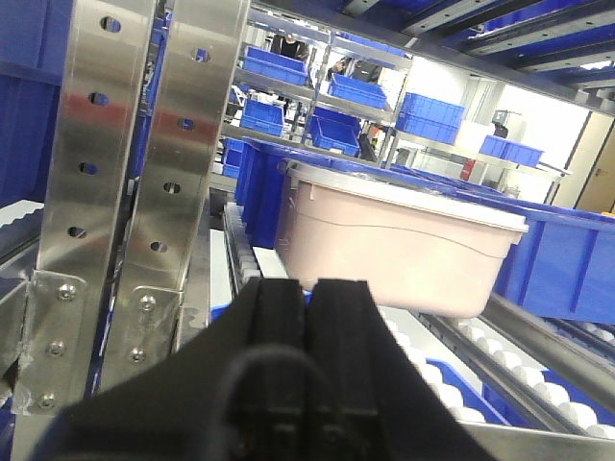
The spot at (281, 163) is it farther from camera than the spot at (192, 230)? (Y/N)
Y

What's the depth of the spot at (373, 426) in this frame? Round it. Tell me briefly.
Approximately 0.07 m.

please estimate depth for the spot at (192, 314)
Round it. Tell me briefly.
Roughly 0.35 m.

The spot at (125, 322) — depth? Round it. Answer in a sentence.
It's roughly 0.39 m from the lens.

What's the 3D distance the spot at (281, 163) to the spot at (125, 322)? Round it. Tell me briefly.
Straight line: 0.40 m.

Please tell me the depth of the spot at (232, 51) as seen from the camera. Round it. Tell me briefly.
Depth: 0.33 m.

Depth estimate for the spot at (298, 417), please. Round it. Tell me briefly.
Maybe 0.07 m.

